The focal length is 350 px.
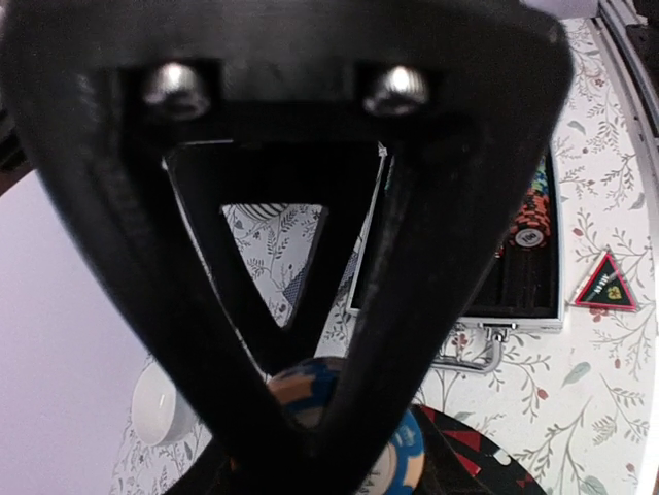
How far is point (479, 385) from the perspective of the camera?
0.27 meters

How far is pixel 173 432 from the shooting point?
362 mm

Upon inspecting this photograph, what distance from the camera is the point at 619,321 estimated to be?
0.718 ft

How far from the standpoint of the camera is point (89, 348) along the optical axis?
47.5cm

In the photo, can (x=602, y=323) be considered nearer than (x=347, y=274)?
Yes

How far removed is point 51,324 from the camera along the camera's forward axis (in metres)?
0.43

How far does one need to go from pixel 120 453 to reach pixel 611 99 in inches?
36.16

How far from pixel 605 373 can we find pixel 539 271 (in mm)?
110

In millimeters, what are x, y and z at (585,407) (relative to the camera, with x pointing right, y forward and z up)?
(205, 205, -130)

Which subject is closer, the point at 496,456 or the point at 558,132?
the point at 496,456

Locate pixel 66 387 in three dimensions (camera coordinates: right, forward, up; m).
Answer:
(-0.427, 0.433, -0.235)

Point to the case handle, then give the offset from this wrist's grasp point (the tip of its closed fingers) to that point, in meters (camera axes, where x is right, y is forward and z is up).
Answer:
(469,356), offset (0.127, 0.191, -0.049)

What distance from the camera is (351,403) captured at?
45 millimetres

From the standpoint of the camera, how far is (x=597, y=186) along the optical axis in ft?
0.91

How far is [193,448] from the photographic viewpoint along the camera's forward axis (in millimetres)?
401

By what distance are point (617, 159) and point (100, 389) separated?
79.9 centimetres

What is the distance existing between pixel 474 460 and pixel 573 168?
30.1 centimetres

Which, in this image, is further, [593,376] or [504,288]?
[504,288]
